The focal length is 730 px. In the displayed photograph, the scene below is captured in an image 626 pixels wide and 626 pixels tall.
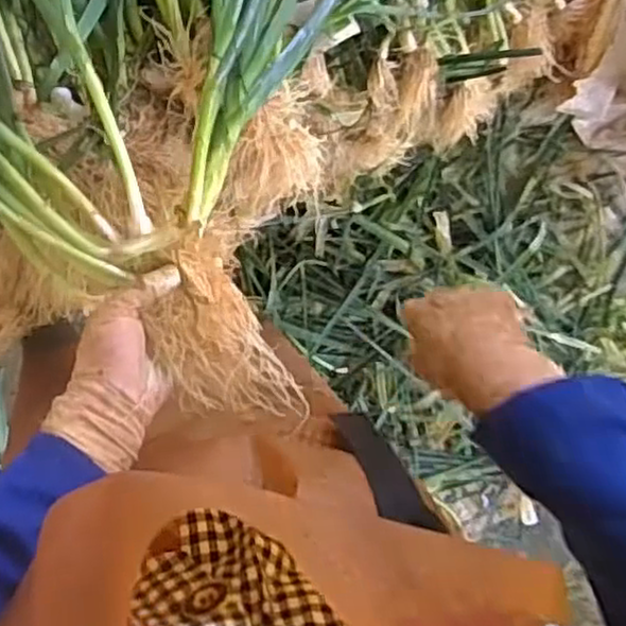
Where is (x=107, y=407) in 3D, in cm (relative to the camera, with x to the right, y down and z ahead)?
(-13.5, 5.9, 48.1)

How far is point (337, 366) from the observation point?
140.4cm

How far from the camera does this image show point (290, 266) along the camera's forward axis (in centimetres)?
132.5

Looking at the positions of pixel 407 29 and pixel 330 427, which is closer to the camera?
pixel 330 427

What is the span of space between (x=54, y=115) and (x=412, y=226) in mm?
781

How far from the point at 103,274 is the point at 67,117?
190mm

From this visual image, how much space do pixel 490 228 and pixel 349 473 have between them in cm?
91.0

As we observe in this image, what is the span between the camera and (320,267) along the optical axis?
4.325ft

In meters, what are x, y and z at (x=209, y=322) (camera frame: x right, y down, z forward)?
(-0.073, 0.004, 0.507)

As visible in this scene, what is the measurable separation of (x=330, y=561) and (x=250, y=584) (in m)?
0.040

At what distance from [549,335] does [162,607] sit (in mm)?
1249

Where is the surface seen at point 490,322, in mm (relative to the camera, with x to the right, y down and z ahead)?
(124, 0, 570)

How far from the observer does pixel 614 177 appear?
1459mm

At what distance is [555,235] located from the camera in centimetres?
143.8

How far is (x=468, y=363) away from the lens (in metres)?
0.547

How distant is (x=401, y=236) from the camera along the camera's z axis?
1286 mm

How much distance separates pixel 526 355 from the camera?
54.9cm

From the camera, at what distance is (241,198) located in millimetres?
739

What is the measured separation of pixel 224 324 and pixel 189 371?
0.134 feet
